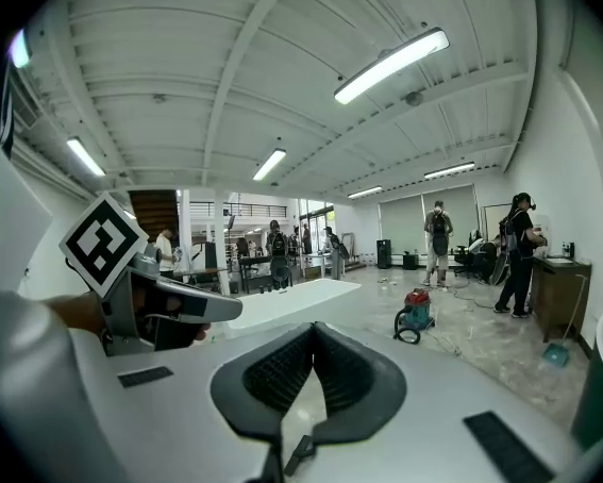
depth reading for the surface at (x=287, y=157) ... 3.29 metres
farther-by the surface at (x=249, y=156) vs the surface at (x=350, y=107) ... 1.27 metres
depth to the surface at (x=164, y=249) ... 2.62 metres
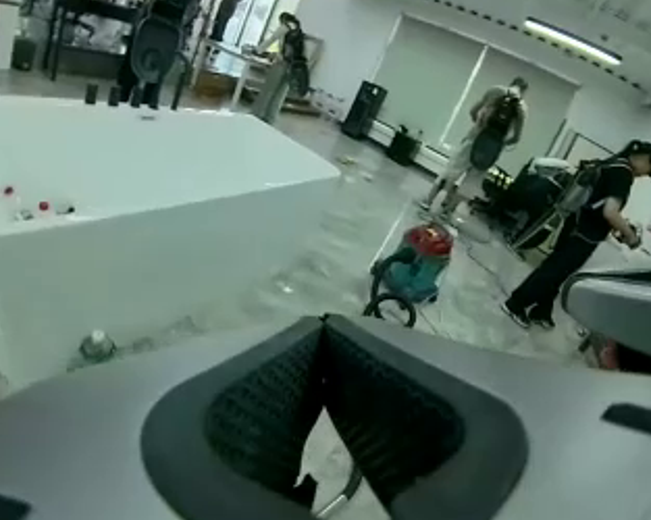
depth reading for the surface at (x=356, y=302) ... 1.81 metres
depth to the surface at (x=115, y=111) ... 1.05 metres
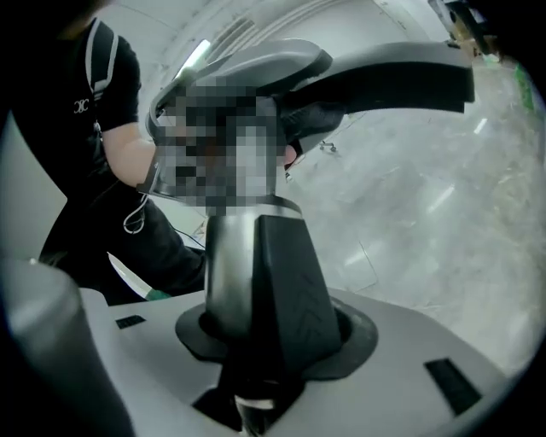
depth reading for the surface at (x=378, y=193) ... 0.51 metres
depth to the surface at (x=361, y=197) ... 0.58 metres
